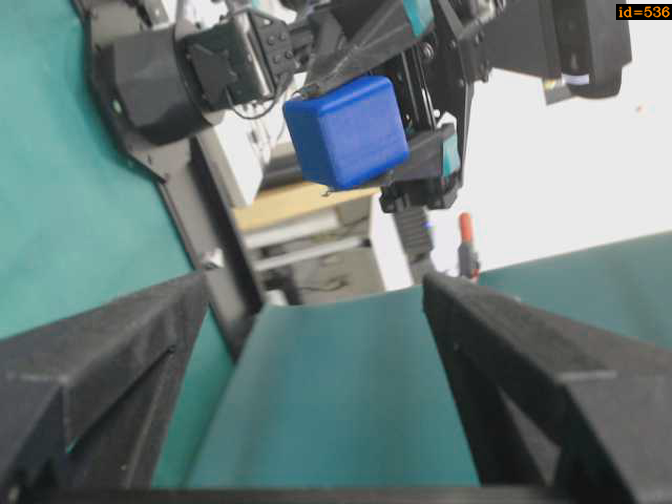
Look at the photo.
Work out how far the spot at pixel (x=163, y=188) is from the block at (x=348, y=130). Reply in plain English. It's about 51.8 cm.
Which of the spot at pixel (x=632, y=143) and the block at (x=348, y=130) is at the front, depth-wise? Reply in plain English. The block at (x=348, y=130), I think.
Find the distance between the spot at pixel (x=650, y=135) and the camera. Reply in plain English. I'd estimate 255.8 cm.
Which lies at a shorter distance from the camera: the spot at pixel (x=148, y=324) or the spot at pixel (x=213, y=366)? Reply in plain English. It's the spot at pixel (x=148, y=324).
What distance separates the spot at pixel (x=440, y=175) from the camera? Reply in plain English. The camera is 36.2 cm from the spot at pixel (x=440, y=175).
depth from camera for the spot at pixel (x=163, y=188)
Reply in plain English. I'd say 77.3 cm.
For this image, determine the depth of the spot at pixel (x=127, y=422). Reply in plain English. Around 12.3 cm.
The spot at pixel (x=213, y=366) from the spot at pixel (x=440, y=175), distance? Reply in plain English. I'd say 53.4 cm.
